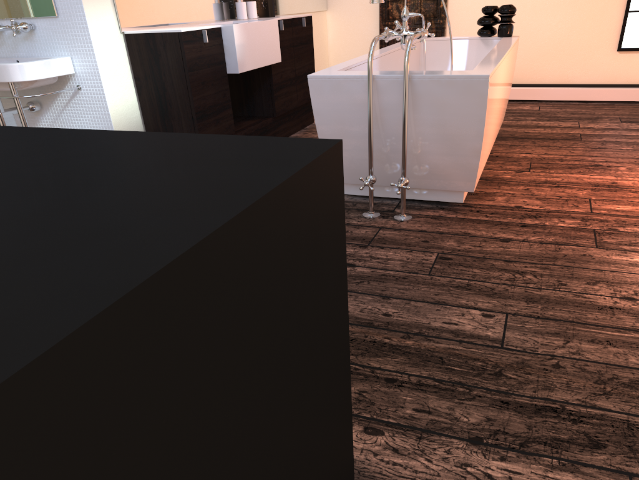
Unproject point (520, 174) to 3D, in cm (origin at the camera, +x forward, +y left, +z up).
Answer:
(320, -116, 51)

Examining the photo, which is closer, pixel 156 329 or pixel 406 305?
pixel 156 329

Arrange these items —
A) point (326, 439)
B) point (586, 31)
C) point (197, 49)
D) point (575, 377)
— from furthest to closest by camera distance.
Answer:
point (586, 31), point (197, 49), point (575, 377), point (326, 439)

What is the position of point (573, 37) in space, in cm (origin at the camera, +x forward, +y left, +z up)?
(505, -232, 205)

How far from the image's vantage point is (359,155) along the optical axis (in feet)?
8.95

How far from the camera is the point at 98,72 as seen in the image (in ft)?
9.55

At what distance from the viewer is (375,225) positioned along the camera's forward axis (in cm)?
259

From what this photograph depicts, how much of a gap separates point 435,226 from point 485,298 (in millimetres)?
679

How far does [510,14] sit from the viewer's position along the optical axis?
3871 millimetres

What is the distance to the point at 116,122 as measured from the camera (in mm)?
3061

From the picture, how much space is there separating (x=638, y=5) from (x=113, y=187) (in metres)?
5.51

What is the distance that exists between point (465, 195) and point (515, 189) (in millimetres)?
353

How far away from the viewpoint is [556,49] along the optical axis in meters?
5.14

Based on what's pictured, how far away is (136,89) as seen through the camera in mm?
3184

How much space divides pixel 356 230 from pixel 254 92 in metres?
1.96

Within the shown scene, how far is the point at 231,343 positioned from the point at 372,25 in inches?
223

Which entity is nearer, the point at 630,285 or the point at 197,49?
the point at 630,285

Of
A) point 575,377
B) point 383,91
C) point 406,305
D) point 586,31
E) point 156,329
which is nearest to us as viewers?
point 156,329

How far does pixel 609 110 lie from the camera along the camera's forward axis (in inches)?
184

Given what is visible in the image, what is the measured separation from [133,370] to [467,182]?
7.89 ft

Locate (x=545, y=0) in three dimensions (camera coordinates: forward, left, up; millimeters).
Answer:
(5013, -2051, 2365)

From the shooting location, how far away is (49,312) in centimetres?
40

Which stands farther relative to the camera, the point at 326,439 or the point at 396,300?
the point at 396,300
